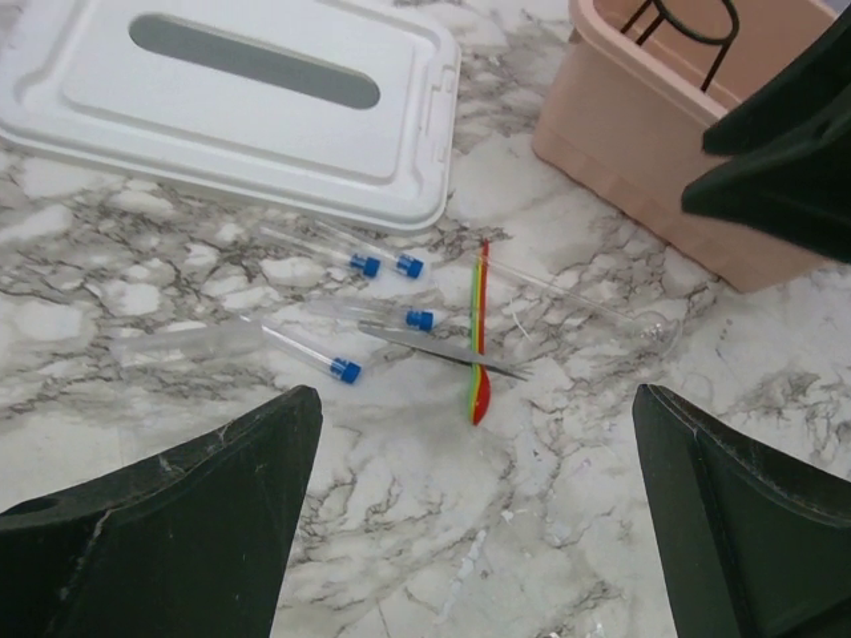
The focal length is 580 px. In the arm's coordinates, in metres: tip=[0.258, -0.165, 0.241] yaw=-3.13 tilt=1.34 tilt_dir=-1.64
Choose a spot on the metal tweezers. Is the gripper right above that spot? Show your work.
Metal tweezers: at (402, 338)
Spot straight below the gripper: (364, 515)
Offset right in the image ≈ 0.013 m
Offset up in the image ≈ 0.116 m
Image right, in the arm's axes = (cos(yaw), sin(yaw)) = (cos(-3.13), sin(-3.13)) = (-1.000, -0.012)
Image up, in the arm's axes = (-sin(yaw), cos(yaw)) = (0.012, -1.000)
Move = offset right * image right + offset up * image up = 0.013 * (-1.000, -0.012) + 0.116 * (0.012, -1.000) = (-0.012, -0.116) m
Target = tip + move = (0.258, -0.165) + (-0.012, -0.116) = (0.246, -0.281) m
Distance to move = sqrt((-0.012)^2 + (-0.116)^2) = 0.117 m
Lined up (within 0.02 m)? 0.117 >= 0.02, so no
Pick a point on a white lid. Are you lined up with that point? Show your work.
White lid: at (124, 92)
Spot straight below the gripper: (364, 515)
Offset right in the image ≈ -0.186 m
Offset up in the image ≈ 0.255 m
Image right, in the arm's axes = (cos(yaw), sin(yaw)) = (cos(-3.13), sin(-3.13)) = (-1.000, -0.012)
Image up, in the arm's axes = (-sin(yaw), cos(yaw)) = (0.012, -1.000)
Move = offset right * image right + offset up * image up = -0.186 * (-1.000, -0.012) + 0.255 * (0.012, -1.000) = (0.189, -0.253) m
Target = tip + move = (0.258, -0.165) + (0.189, -0.253) = (0.447, -0.418) m
Distance to move = sqrt(0.189^2 + (-0.253)^2) = 0.316 m
Lined up (within 0.02 m)? 0.316 >= 0.02, so no
